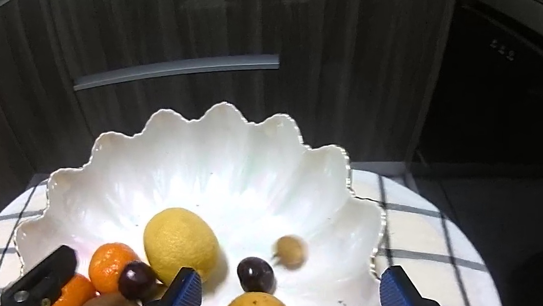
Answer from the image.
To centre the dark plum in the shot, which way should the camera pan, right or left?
left

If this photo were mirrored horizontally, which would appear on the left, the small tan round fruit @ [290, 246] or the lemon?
the small tan round fruit

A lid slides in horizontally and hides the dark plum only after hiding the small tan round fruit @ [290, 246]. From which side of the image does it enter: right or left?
right

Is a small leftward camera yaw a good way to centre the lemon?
yes

